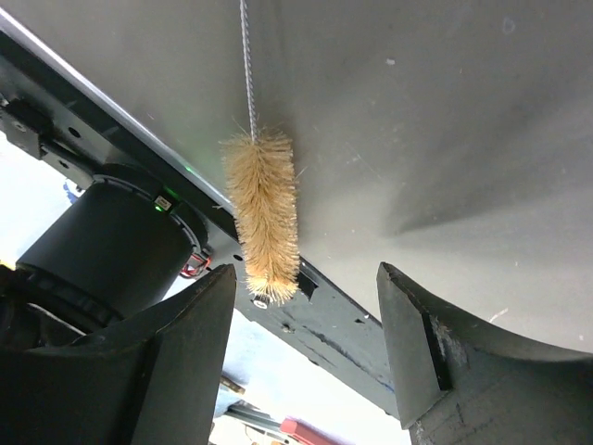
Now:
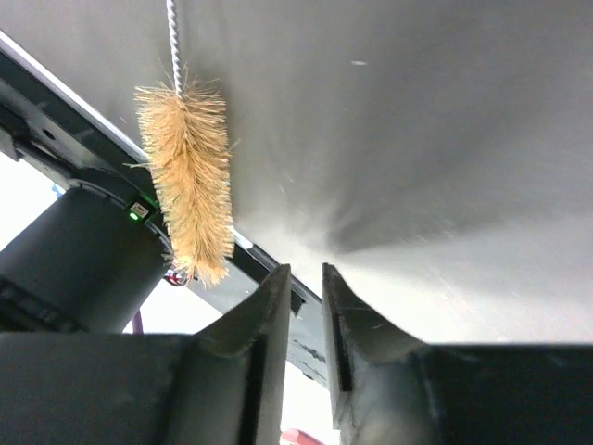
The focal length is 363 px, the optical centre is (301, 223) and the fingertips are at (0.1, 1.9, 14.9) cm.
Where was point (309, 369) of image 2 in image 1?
[315, 354]
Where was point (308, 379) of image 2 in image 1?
[313, 365]
